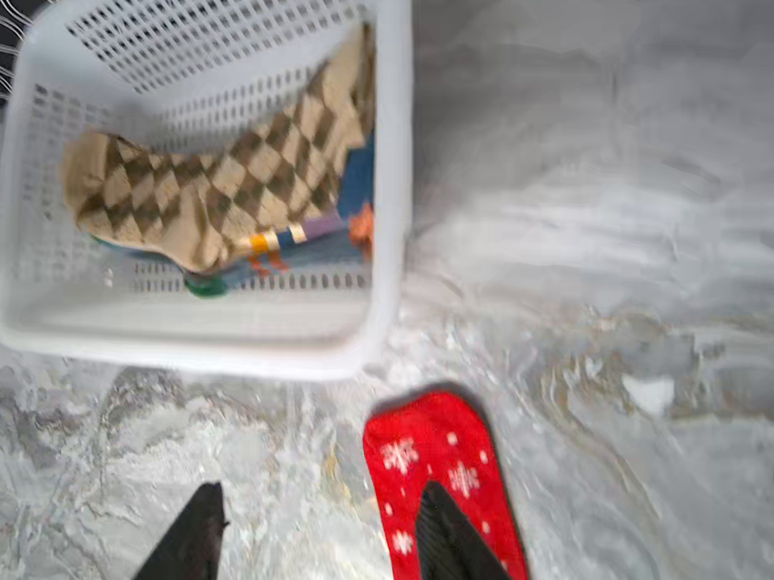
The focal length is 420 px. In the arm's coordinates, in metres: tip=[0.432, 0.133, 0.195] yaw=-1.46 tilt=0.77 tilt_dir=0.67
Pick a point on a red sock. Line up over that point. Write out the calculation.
Red sock: pixel (426, 442)
Going straight down, the gripper lands at: (464, 411)
Error right in the image ≈ -0.024 m
Error up in the image ≈ -0.018 m
Image right, in the arm's axes = (cos(yaw), sin(yaw)) = (cos(-1.46), sin(-1.46)) = (0.111, -0.994)
Image up, in the arm's axes = (-sin(yaw), cos(yaw)) = (0.994, 0.111)
Move = error right × image right + error up × image up = -0.024 × (0.111, -0.994) + (-0.018) × (0.994, 0.111) = (-0.021, 0.022) m
New position = tip + move = (0.432, 0.133) + (-0.021, 0.022) = (0.411, 0.155) m
Distance to move = √((-0.021)² + 0.022²) = 0.030 m
Already lined up (within 0.02 m)? 0.030 ≥ 0.02, so no
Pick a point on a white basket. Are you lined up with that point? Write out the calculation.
White basket: pixel (189, 40)
Going straight down, the gripper lands at: (464, 411)
Error right in the image ≈ -0.212 m
Error up in the image ≈ 0.280 m
Image right, in the arm's axes = (cos(yaw), sin(yaw)) = (cos(-1.46), sin(-1.46)) = (0.111, -0.994)
Image up, in the arm's axes = (-sin(yaw), cos(yaw)) = (0.994, 0.111)
Move = error right × image right + error up × image up = -0.212 × (0.111, -0.994) + 0.280 × (0.994, 0.111) = (0.255, 0.242) m
New position = tip + move = (0.432, 0.133) + (0.255, 0.242) = (0.687, 0.375) m
Distance to move = √(0.255² + 0.242²) = 0.352 m
Lined up (within 0.02 m)? 0.352 ≥ 0.02, so no
